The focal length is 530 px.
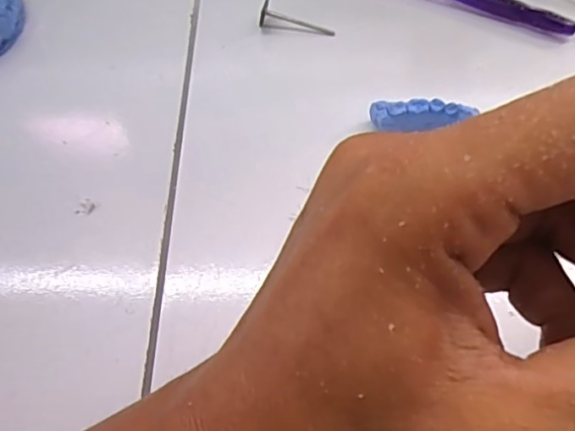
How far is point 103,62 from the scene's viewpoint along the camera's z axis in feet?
2.498

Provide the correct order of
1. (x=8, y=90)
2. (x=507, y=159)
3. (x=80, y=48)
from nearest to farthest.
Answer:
1. (x=507, y=159)
2. (x=8, y=90)
3. (x=80, y=48)

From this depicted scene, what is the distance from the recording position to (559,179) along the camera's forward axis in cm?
10.8

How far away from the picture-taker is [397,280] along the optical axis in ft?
0.363

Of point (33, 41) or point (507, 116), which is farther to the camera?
point (33, 41)

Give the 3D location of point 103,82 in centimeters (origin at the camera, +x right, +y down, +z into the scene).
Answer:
(-26.9, -19.4, 76.5)

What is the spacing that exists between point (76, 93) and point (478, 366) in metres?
0.725

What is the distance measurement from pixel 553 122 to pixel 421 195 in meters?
0.029

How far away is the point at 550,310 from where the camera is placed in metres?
0.154

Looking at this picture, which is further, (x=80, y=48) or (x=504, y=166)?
(x=80, y=48)

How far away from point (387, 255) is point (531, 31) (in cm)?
25.3

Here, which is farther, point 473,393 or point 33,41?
point 33,41

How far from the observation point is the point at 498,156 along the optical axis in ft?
0.352

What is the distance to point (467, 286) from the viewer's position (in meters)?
0.117

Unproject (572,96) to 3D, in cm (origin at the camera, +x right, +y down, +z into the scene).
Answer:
(5.5, -2.3, 10.7)

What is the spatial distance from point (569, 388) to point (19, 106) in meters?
0.678

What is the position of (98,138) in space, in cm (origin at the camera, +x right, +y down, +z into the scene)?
(-27.6, -11.2, 76.3)

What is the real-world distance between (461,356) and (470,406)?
11 mm

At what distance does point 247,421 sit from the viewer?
0.127 m

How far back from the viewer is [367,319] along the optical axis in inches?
4.42

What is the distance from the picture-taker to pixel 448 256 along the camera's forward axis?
11.2cm

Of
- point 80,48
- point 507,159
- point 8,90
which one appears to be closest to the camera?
point 507,159

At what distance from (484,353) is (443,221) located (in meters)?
0.033
